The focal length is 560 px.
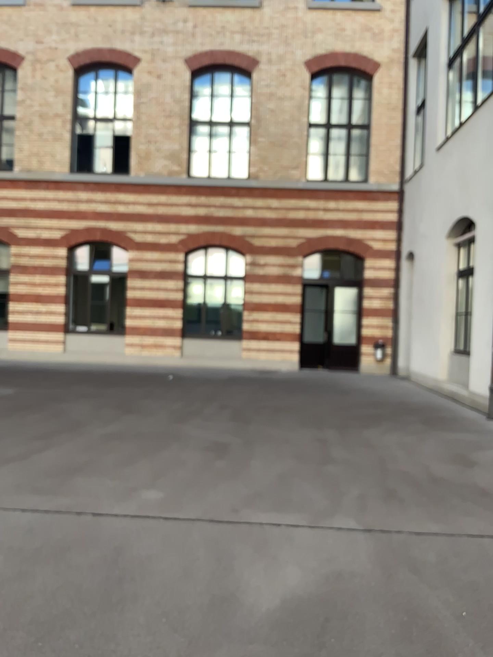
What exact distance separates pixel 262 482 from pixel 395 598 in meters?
1.85

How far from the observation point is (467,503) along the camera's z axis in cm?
419

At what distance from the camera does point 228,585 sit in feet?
9.16

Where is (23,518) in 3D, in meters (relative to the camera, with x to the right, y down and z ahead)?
(-1.41, 1.21, 3.50)

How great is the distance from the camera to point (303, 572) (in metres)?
2.96

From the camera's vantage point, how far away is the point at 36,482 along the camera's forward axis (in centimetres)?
412

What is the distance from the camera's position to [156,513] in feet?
12.1

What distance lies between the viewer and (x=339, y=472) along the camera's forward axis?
4809 mm

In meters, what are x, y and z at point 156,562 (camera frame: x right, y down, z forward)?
(-0.49, 1.27, 2.99)

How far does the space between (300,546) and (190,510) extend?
862 mm

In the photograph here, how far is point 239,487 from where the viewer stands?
14.2ft

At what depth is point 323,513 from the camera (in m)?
3.86

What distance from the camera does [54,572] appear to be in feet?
9.30

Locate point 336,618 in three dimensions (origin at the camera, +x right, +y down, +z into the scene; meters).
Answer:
(0.40, 1.33, 2.54)
